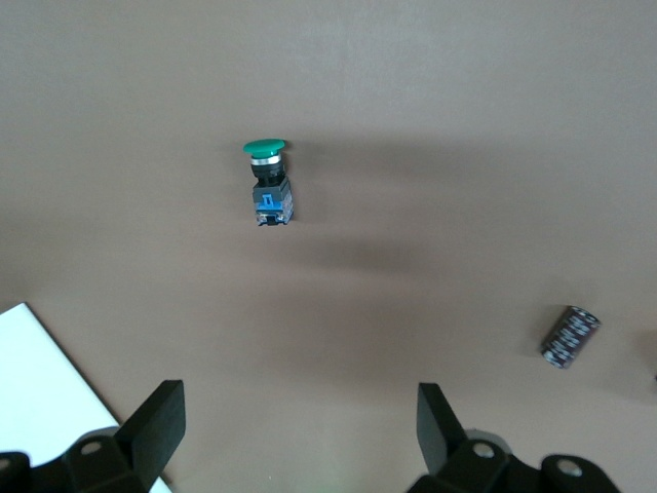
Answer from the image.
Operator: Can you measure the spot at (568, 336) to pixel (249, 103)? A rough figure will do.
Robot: ~40 centimeters
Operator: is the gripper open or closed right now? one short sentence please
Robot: the gripper is open, with a wide gap between its two black fingers.
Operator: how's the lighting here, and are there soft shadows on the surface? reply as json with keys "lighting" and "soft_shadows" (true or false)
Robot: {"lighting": "uneven, with darker patches around the middle", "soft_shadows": true}
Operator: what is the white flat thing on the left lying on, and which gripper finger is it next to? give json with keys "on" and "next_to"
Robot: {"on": "beige surface", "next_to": "left gripper finger"}
